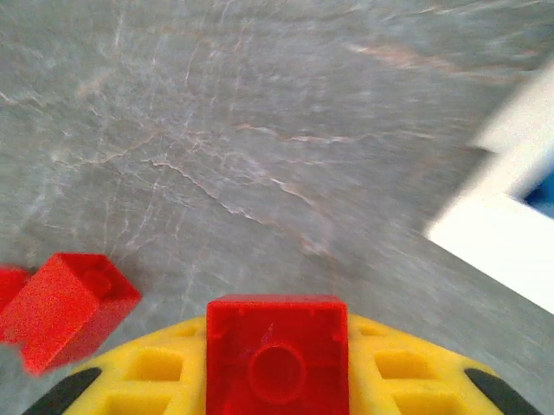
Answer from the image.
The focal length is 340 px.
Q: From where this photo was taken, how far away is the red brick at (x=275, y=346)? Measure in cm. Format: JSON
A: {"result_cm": 6.9}
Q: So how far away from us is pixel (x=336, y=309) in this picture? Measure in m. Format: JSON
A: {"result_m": 0.075}
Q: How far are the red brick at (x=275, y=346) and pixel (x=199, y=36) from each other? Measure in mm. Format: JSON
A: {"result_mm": 173}
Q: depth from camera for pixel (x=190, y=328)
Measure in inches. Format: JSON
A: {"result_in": 3.2}
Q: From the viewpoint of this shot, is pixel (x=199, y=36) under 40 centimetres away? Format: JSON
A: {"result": true}
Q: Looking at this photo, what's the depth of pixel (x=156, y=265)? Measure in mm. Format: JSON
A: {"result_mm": 166}
